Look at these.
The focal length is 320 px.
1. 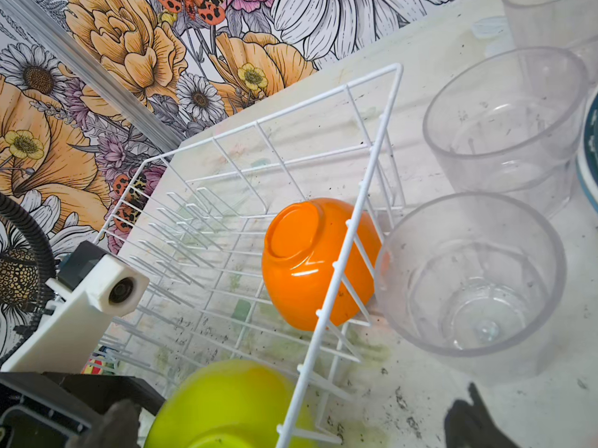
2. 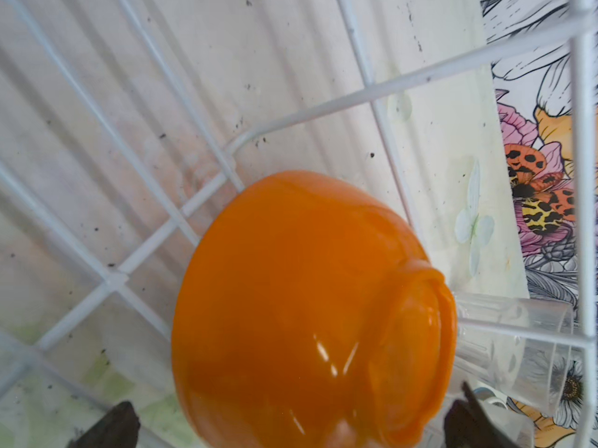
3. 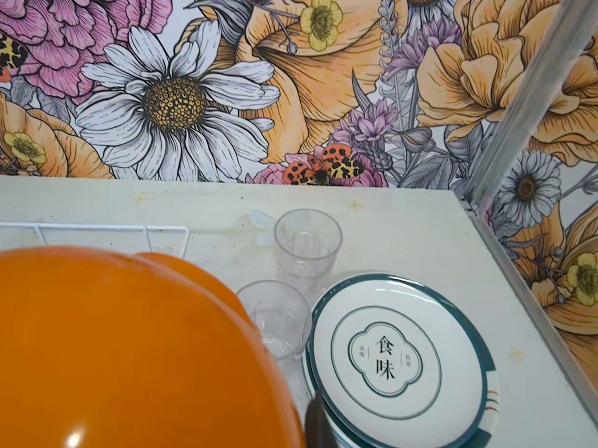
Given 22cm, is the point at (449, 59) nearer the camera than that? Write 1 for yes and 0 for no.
0
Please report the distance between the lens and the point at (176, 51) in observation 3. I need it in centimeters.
47.0cm
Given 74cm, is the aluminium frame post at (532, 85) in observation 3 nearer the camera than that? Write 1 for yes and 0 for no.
1
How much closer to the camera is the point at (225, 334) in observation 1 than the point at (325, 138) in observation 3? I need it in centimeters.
21.3cm
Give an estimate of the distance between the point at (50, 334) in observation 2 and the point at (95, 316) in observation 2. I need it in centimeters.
1.3cm
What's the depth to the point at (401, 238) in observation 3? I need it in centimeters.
51.9cm
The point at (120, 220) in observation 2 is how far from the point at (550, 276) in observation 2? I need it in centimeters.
62.9cm
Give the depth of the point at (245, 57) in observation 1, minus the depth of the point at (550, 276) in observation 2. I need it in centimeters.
11.7cm
